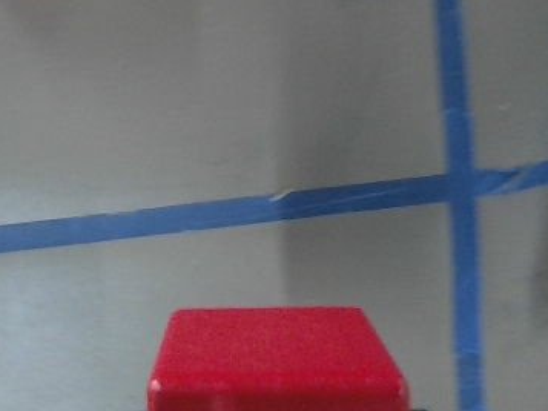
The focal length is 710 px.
Please tell me the depth of point column 295, row 46 as seen from the camera. Answer in m.
approximately 0.247 m
Is point column 206, row 310 more in the foreground than point column 260, row 298?
yep
What distance is point column 117, row 5 from the camera at, in m?
approximately 0.240 m
Say which is more distant from the camera: point column 518, row 152 or point column 295, row 396.
point column 518, row 152
